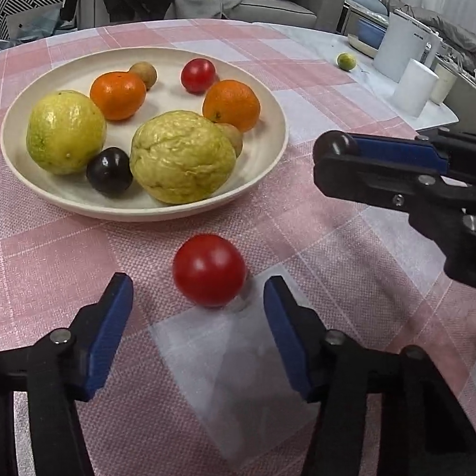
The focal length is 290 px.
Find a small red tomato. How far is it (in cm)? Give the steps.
Position in the image: (209, 270)
Endpoints: (183, 244), (235, 296)
Span in the image = √((235 − 183)² + (296 − 244)²) = 74 px
Physical span ≈ 3.0 cm
Depth = focal length × physical span ÷ span in the image = 290 × 3.0 ÷ 74 = 11.8 cm
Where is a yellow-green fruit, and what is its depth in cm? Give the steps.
Position in the image: (183, 157)
Endpoints: (146, 122), (214, 191)
Span in the image = √((214 − 146)² + (191 − 122)²) = 97 px
Physical span ≈ 4.6 cm
Depth = focal length × physical span ÷ span in the image = 290 × 4.6 ÷ 97 = 13.8 cm
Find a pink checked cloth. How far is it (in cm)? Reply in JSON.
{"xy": [199, 426], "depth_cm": 9.1}
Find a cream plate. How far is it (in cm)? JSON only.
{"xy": [266, 140], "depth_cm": 18.8}
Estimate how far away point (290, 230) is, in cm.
15.9
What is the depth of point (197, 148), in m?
0.127
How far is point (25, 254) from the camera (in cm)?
12.9
